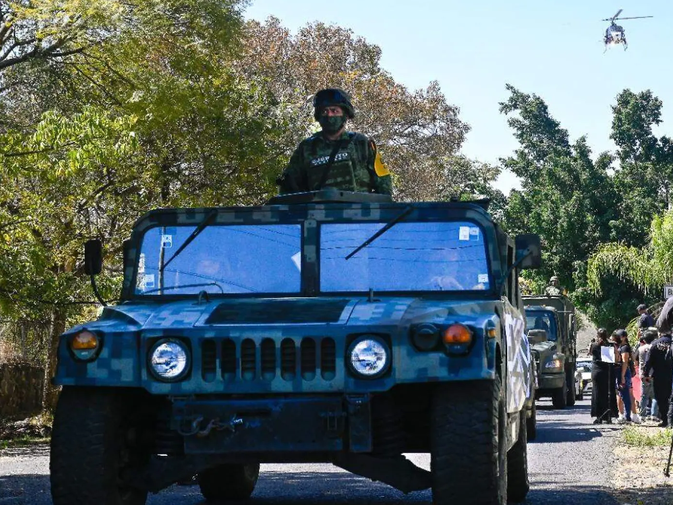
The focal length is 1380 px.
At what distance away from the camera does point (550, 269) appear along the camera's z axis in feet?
182

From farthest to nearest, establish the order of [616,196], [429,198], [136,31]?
[616,196] → [429,198] → [136,31]

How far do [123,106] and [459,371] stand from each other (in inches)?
664

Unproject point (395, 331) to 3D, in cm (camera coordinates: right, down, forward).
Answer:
(30, 40, 694)

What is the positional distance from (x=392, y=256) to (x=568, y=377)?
2121cm

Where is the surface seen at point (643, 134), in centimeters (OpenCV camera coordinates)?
(1322, -509, 5906)

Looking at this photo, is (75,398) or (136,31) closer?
(75,398)

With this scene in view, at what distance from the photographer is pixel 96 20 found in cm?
2117

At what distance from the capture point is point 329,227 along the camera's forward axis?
839cm

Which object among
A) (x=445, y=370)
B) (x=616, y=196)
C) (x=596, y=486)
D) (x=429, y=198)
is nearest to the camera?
(x=445, y=370)

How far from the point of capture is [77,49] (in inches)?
848

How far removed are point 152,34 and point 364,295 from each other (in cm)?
1499

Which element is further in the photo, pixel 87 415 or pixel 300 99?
pixel 300 99

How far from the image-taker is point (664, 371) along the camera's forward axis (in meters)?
18.9

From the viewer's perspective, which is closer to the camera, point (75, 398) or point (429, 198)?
point (75, 398)

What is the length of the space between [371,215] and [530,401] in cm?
325

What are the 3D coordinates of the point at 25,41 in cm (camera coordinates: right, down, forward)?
(-469, -319, 2106)

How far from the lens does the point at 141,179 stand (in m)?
23.8

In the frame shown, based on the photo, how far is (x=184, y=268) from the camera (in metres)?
8.43

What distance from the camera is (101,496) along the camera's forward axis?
23.2ft

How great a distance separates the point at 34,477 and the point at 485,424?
7.30 m

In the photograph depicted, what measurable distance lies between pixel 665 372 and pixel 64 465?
13273 mm

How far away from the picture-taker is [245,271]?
835 centimetres
